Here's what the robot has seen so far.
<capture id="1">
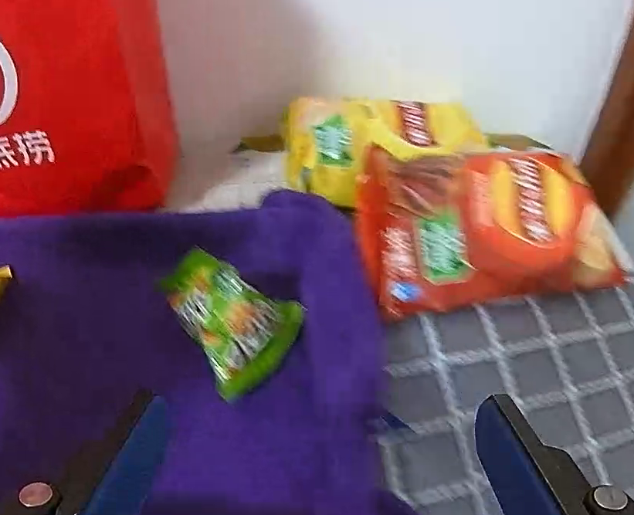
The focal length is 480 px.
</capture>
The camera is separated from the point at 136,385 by 26.1 centimetres.
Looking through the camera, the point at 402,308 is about 28.7 centimetres away.
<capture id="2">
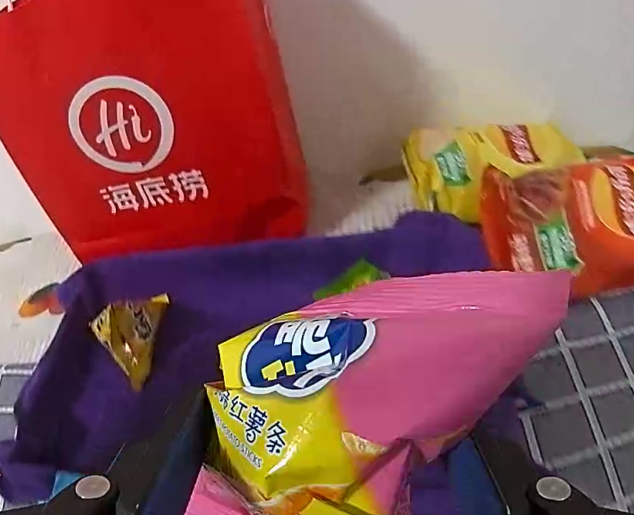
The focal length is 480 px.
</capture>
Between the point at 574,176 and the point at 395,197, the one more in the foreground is the point at 574,176.
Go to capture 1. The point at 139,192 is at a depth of 33.3 centimetres.
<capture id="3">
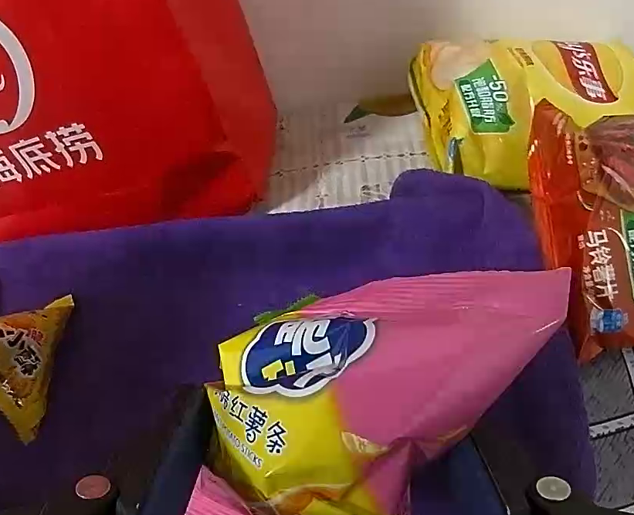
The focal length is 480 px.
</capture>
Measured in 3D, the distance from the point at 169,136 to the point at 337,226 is 9.4 centimetres.
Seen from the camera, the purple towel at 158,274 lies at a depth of 25.0 centimetres.
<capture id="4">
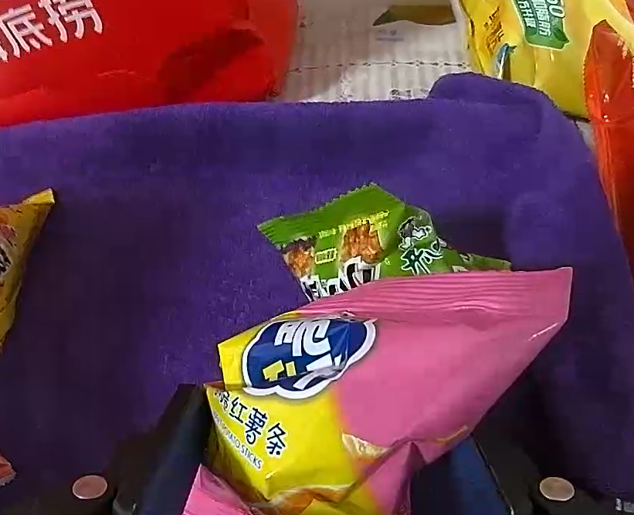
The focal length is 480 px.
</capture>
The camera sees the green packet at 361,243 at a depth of 12.9 centimetres.
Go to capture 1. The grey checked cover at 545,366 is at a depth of 27.9 centimetres.
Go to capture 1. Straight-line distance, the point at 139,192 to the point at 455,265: 22.8 centimetres.
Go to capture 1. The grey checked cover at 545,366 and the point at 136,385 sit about 25.7 centimetres from each other.
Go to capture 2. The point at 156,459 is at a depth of 8.4 centimetres.
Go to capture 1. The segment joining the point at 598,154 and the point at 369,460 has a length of 47.4 centimetres.
